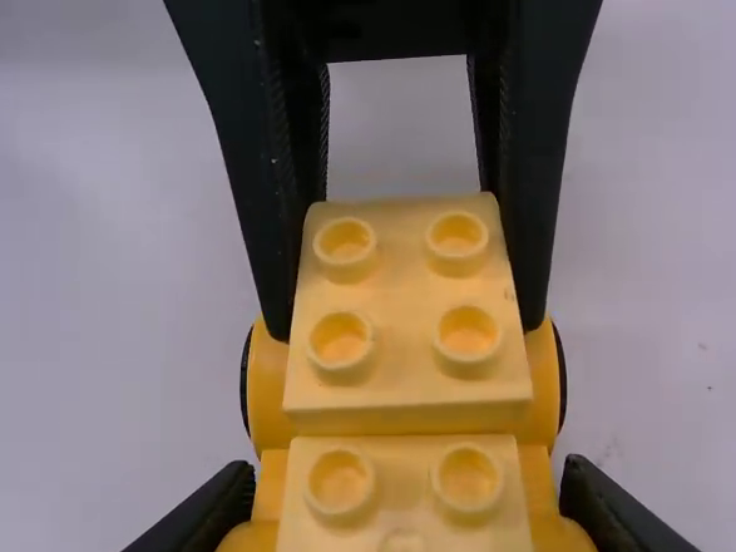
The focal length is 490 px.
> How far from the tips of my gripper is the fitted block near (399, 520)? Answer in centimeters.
around 3.8 centimetres
